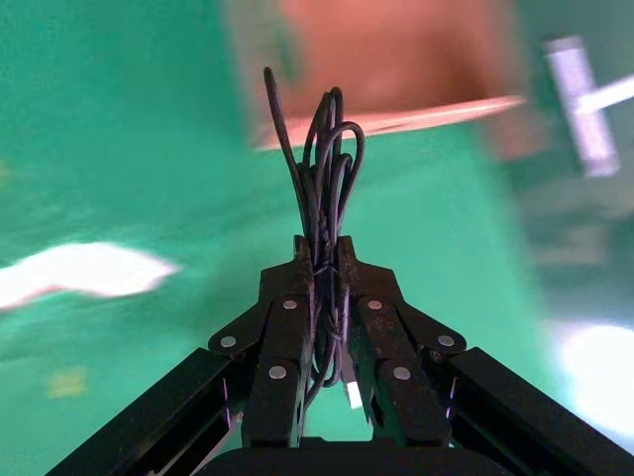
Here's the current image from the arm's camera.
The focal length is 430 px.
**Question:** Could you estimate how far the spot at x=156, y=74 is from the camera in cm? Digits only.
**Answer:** 25.7

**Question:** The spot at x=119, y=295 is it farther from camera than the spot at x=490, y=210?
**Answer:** Nope

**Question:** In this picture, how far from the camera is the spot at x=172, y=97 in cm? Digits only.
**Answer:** 26.1

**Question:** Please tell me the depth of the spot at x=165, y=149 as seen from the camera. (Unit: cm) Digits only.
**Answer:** 25.7

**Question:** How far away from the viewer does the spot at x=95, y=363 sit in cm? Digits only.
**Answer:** 23.2

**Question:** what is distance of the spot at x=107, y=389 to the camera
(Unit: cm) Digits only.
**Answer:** 23.4

